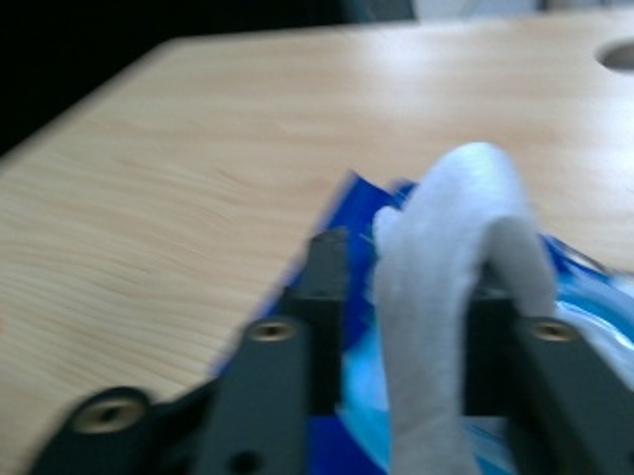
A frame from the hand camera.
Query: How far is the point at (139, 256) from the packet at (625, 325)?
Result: 27.0 cm
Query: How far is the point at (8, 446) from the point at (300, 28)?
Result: 139.4 cm
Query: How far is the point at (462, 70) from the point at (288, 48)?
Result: 21.3 cm
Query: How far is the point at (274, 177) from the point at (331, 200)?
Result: 5.7 cm
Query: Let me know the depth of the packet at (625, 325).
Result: 15.0 cm
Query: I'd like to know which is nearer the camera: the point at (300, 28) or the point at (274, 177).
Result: the point at (274, 177)
